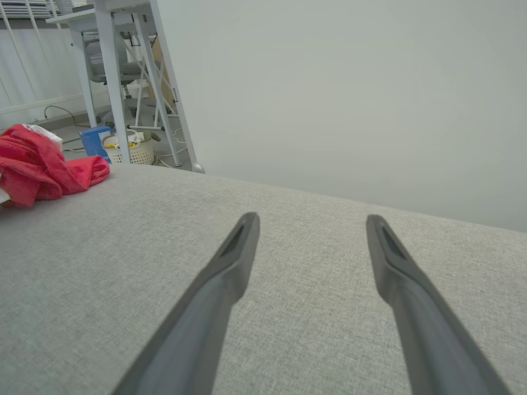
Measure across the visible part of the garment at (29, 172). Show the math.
Physical span ≈ 10.1 cm
Opposite edges: (17, 124), (37, 200)
Span in the image = √((37 − 17)² + (200 − 124)²) = 79 px
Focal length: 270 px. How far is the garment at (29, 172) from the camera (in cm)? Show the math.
Distance from the camera = focal length × physical span ÷ span in the image = 270 × 10.1 ÷ 79 = 34.5 cm
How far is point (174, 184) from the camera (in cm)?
40.3
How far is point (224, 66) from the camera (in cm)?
59.3
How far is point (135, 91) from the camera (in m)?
2.419
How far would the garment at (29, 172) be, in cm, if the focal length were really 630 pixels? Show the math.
Distance from the camera = focal length × physical span ÷ span in the image = 630 × 10.1 ÷ 79 = 80.5 cm
